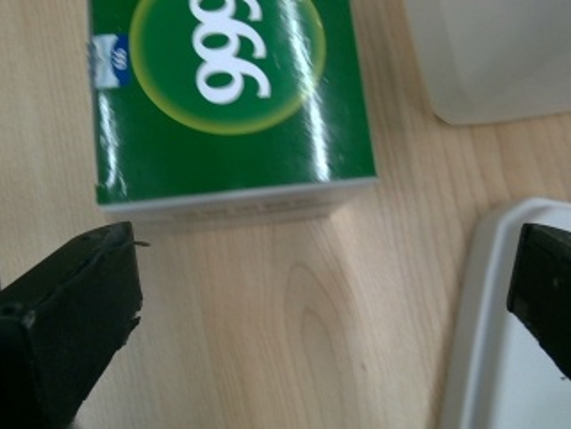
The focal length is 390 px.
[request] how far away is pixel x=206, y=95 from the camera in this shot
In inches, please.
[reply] 4.3 in
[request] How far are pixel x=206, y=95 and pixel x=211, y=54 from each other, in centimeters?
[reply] 1.2 cm
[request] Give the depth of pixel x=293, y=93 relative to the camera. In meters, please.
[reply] 0.110 m
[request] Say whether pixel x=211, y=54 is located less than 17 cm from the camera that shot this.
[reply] yes
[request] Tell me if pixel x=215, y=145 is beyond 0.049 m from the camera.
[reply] yes
